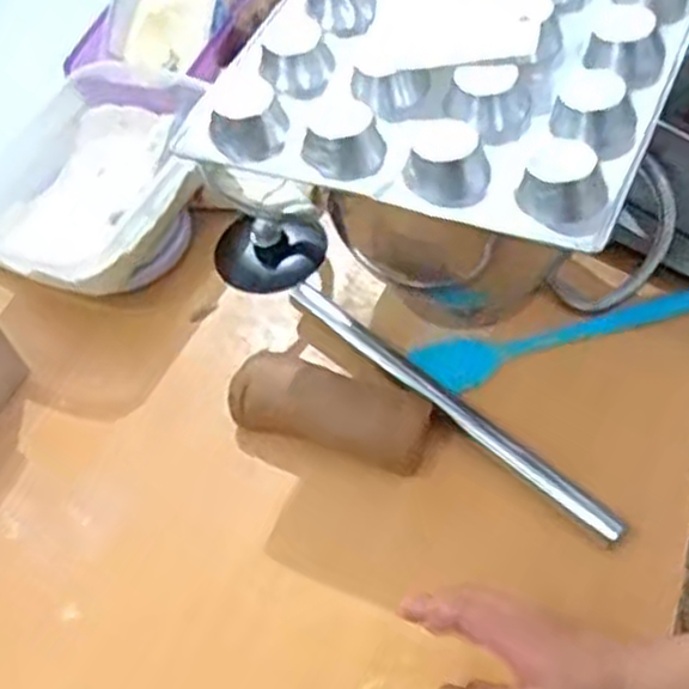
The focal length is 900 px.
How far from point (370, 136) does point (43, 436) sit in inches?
14.78

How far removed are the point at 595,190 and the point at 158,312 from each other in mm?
440

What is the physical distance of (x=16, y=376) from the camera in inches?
31.44

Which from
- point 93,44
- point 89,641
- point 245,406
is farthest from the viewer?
point 93,44

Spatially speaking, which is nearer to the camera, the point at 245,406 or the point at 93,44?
the point at 245,406

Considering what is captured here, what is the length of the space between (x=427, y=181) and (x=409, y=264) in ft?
0.402

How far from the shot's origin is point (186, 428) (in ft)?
2.434

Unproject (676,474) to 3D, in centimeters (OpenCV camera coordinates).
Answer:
(26.1, 10.2, 68.2)

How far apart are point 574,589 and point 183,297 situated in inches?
17.12

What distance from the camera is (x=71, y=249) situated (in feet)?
2.664

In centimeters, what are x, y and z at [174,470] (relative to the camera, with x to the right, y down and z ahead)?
(-13.4, 10.1, 71.8)

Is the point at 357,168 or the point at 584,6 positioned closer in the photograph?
the point at 357,168

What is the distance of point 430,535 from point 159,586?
20.6cm

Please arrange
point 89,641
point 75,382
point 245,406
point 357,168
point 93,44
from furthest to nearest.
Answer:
point 93,44 → point 75,382 → point 245,406 → point 89,641 → point 357,168

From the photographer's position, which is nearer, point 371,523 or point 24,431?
point 371,523

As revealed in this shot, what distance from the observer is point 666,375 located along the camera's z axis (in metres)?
0.738

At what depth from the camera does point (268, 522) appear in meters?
0.684

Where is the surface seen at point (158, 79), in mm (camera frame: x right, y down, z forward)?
(-173, -247, 881)

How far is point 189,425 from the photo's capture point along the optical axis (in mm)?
745

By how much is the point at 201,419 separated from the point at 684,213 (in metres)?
0.445

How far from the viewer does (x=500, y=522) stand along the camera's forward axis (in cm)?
65.1

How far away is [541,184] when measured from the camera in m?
0.539

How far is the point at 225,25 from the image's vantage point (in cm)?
94.3
